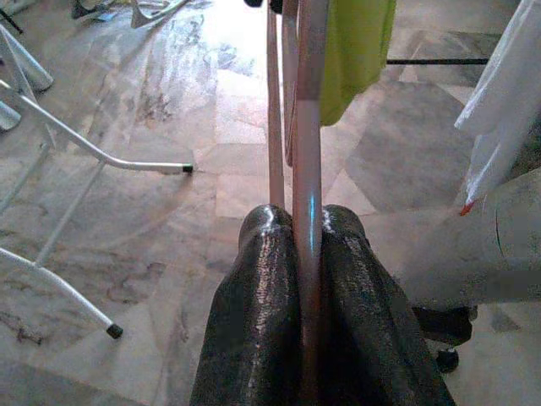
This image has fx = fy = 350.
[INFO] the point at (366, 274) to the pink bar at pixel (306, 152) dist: 0.030 metres.
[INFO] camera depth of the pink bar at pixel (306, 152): 0.079 metres.
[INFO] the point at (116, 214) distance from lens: 1.002 metres.
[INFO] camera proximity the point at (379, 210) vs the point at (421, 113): The point at (379, 210).
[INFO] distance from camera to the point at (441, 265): 0.332 metres.
